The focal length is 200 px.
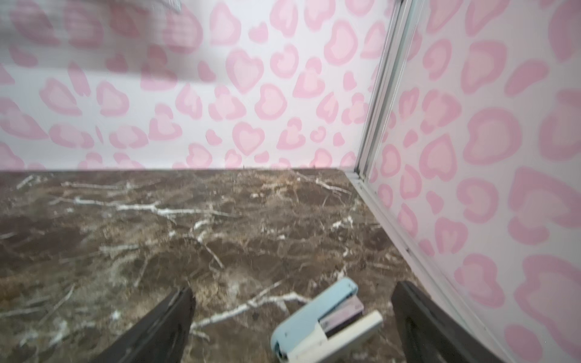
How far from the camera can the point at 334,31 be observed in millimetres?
402

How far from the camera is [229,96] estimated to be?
1.403 feet

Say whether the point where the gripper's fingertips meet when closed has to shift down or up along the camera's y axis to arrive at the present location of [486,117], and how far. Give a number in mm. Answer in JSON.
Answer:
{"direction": "up", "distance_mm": 131}

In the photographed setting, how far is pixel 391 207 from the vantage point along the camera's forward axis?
458 millimetres

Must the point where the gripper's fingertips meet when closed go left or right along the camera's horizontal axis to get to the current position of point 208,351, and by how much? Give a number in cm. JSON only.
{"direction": "left", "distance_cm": 7.3}

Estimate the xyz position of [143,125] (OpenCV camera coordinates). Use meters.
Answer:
(-0.305, -0.112, 0.430)

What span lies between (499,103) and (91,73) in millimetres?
653

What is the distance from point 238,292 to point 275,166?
327mm

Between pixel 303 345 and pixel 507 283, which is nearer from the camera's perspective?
pixel 303 345

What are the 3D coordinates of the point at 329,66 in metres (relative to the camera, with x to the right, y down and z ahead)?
(0.089, -0.228, 0.429)

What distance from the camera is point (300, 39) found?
1.312ft

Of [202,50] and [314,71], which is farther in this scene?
[314,71]

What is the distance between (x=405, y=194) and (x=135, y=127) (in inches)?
22.75

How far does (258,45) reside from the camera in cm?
39.4

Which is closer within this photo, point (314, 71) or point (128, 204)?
point (128, 204)

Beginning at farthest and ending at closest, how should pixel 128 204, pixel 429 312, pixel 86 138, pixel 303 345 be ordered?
pixel 86 138, pixel 128 204, pixel 303 345, pixel 429 312

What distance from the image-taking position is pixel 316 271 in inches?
10.35

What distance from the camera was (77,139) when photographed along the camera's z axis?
1.392ft

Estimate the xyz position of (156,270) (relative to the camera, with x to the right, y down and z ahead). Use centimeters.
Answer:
(-16.0, 10.1, 24.8)

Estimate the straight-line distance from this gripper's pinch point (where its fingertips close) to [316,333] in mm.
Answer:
116

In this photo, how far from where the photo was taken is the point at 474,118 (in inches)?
11.39

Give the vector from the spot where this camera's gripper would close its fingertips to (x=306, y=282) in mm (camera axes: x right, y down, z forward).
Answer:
(23, 64, 155)

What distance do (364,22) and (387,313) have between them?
18.42 inches

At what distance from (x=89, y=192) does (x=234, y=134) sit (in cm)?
28.0

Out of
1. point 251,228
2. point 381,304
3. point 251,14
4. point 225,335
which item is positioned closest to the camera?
point 225,335

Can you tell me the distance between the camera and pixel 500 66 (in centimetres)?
25.8

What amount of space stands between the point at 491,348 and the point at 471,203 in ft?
0.553
